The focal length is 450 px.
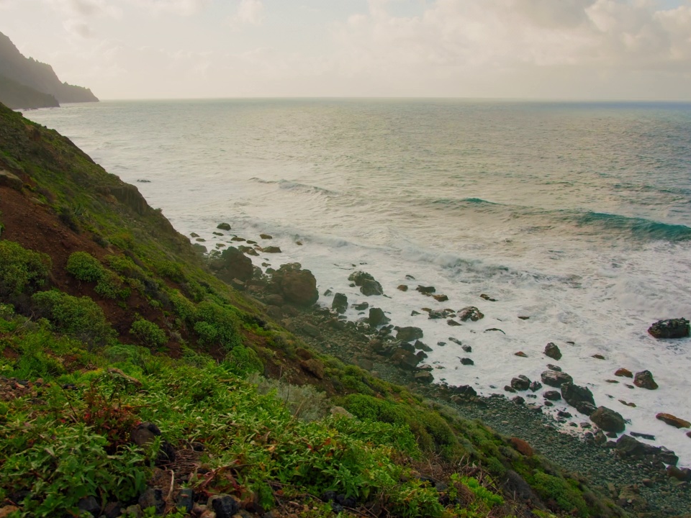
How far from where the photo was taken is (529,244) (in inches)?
1144

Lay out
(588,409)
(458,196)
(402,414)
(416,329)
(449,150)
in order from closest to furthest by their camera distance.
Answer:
(402,414)
(588,409)
(416,329)
(458,196)
(449,150)

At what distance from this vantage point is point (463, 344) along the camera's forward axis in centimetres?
1856

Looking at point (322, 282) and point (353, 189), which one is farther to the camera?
point (353, 189)

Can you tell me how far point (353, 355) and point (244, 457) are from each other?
45.0ft

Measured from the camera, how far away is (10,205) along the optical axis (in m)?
10.6

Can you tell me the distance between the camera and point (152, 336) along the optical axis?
916cm

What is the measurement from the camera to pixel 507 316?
2049cm

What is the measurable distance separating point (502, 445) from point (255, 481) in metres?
10.3

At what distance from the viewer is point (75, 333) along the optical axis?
25.6ft

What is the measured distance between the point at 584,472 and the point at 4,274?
1513 centimetres

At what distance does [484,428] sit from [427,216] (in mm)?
23322

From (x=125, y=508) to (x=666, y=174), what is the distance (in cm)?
5823

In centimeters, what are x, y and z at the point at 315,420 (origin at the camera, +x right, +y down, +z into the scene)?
(-43, 226, 628)

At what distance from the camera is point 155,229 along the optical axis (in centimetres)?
1988

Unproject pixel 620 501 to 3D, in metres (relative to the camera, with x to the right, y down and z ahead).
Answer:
(7.18, 6.37, 11.98)

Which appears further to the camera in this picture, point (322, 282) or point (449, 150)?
point (449, 150)

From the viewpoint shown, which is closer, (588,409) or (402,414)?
(402,414)

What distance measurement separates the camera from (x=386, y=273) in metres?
24.5

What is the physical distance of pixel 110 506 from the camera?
3022 mm

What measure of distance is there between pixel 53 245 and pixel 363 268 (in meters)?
16.7

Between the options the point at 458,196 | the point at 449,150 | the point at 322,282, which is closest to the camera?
the point at 322,282

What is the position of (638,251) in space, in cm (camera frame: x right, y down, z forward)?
(1764, -46, 2765)
